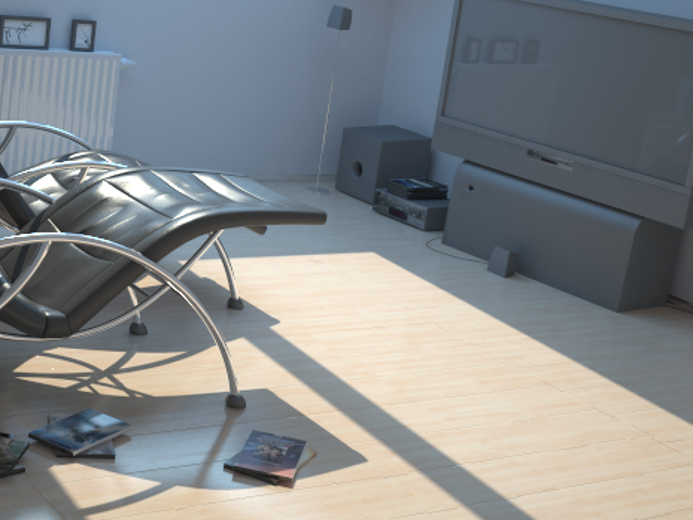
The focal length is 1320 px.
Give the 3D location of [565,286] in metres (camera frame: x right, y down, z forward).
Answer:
(1.11, 0.13, 6.96)

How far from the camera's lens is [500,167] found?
7.28 m

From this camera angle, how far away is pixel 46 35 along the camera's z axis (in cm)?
724

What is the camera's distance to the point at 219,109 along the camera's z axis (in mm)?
8136

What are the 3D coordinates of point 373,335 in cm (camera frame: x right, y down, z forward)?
(11, 33, 579)

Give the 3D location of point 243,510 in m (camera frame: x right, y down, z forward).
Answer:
(-0.31, 0.75, 4.00)

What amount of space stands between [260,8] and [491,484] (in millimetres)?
4381

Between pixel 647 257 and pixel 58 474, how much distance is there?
3.69m

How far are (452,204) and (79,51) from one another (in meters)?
2.28

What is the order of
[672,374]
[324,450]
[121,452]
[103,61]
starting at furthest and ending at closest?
[103,61] → [672,374] → [324,450] → [121,452]

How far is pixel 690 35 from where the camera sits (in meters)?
6.37

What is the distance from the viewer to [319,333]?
5.72 meters

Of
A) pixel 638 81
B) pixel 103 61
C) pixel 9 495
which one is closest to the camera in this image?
pixel 9 495

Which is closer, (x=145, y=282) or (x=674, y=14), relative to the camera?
(x=145, y=282)

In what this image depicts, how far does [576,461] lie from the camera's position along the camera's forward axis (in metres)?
4.80

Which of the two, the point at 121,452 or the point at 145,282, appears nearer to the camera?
the point at 121,452

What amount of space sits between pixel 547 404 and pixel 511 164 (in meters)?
2.18

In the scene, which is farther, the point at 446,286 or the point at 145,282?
the point at 446,286

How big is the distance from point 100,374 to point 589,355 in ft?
7.46

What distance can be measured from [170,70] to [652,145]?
288 cm

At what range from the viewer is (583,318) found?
21.5 feet

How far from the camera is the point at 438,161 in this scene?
8441 millimetres

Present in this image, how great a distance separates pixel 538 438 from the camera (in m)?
4.95
